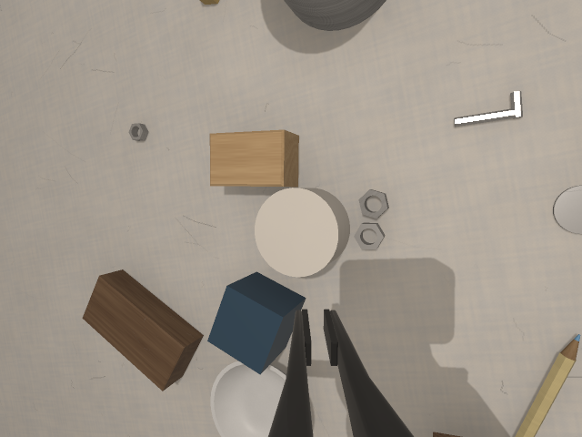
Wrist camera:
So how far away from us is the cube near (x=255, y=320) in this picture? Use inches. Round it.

9 inches.

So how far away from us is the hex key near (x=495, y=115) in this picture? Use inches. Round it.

8 inches.

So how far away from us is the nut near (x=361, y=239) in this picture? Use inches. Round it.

9 inches.

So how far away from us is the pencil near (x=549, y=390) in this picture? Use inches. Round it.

8 inches.

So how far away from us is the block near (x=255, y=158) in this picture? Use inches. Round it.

9 inches.

